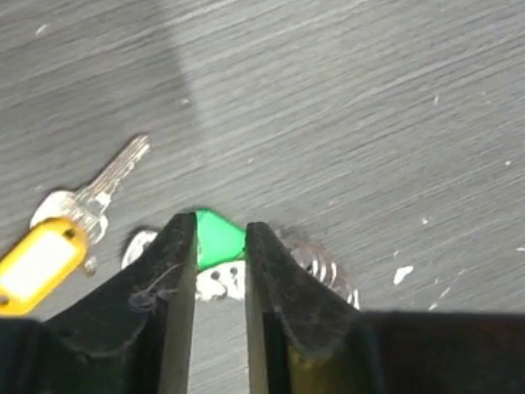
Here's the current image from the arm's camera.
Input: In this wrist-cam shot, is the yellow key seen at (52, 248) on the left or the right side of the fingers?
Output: Left
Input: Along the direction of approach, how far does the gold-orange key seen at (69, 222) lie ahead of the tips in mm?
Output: 32mm
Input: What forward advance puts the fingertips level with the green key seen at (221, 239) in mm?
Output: 37mm
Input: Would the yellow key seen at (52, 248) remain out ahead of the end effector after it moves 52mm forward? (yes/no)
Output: No
